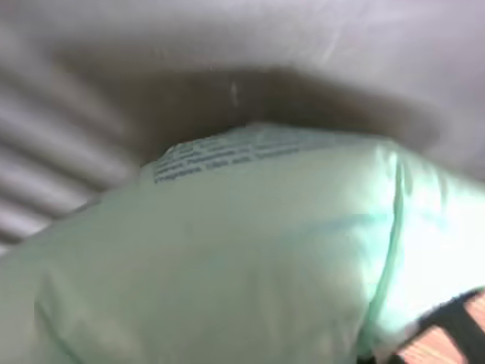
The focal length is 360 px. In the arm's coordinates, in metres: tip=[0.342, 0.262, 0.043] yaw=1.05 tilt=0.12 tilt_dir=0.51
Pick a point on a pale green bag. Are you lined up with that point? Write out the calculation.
Pale green bag: pixel (239, 255)
Going straight down, the gripper lands at: (214, 186)
Offset right in the picture ≈ 0.003 m
Offset up in the picture ≈ 0.021 m (as if seen from straight overhead; perspective puts the point's pixel below the landing spot)
Picture right, in the arm's axes = (cos(yaw), sin(yaw)) = (cos(1.05), sin(1.05)) = (0.498, 0.867)
Picture up, in the arm's axes = (-sin(yaw), cos(yaw)) = (-0.867, 0.498)
Move = offset right · picture right + offset up · picture up = 0.003 · (0.498, 0.867) + 0.021 · (-0.867, 0.498) = (-0.017, 0.013) m
New position = tip + move = (0.342, 0.262) + (-0.017, 0.013) = (0.325, 0.275) m
Distance to move = √((-0.017)² + 0.013²) = 0.021 m
Lined up (within 0.02 m)? 0.021 ≥ 0.02, so no
